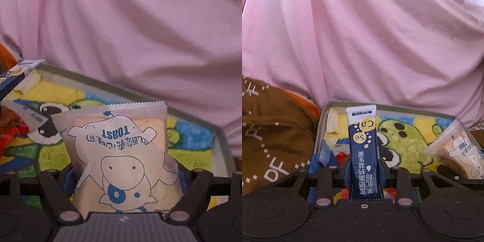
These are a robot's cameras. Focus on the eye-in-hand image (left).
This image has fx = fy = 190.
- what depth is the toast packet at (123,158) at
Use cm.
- Roughly 11.0 centimetres
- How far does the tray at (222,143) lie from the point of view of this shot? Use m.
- Roughly 0.247 metres
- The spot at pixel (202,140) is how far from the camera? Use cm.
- Roughly 26.9 centimetres
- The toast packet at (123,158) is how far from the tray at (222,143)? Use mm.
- Roughly 201 millimetres
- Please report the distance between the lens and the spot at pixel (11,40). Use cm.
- Roughly 29.6 centimetres
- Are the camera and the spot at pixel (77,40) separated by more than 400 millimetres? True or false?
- False
